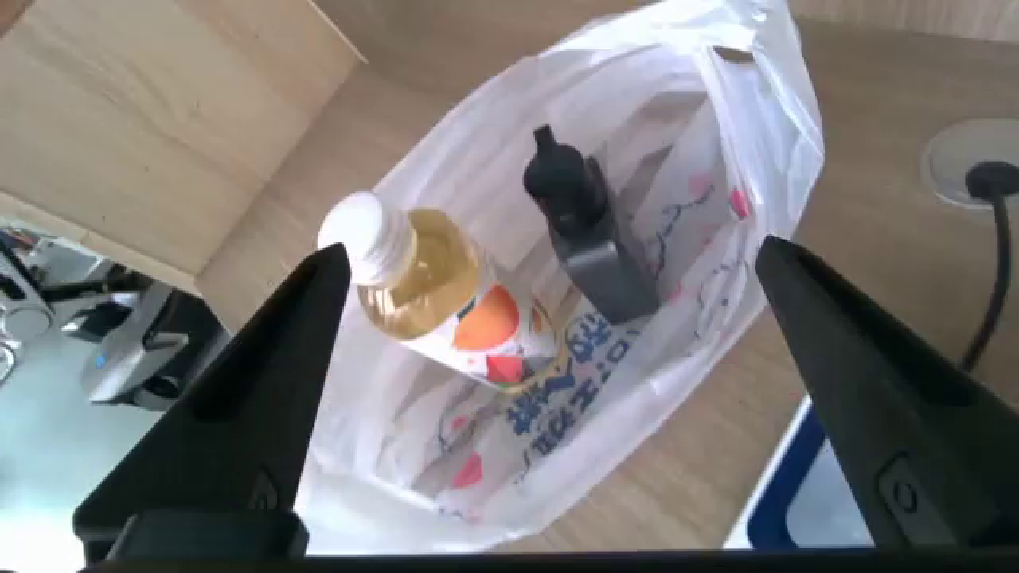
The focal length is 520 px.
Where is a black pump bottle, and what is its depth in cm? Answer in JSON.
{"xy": [589, 239], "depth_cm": 26.9}
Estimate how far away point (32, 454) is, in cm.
202.3
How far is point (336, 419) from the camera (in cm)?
35.0
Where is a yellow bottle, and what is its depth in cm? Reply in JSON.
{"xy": [430, 279], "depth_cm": 24.5}
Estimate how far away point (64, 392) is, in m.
2.12
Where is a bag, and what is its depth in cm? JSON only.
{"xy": [478, 462], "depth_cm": 34.2}
